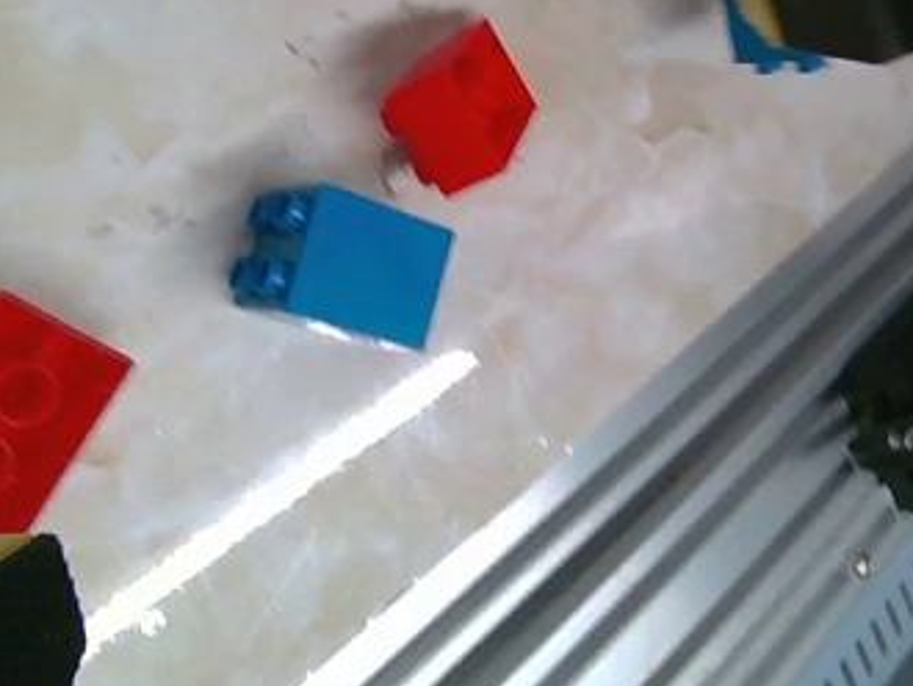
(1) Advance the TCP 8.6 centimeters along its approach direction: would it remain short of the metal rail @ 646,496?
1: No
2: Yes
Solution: 2
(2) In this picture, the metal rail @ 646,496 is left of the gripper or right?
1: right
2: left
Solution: 1
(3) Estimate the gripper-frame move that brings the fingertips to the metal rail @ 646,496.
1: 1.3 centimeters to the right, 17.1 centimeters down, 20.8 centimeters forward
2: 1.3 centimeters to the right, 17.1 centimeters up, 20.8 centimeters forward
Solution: 1
